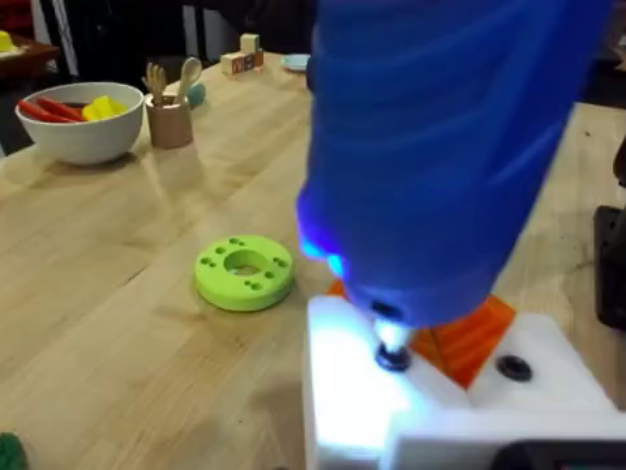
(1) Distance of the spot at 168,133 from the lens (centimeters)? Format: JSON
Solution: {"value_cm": 63.8}
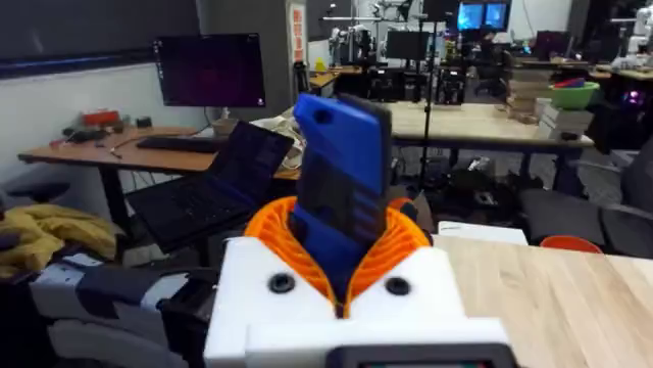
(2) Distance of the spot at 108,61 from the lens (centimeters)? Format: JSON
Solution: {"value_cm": 220.1}
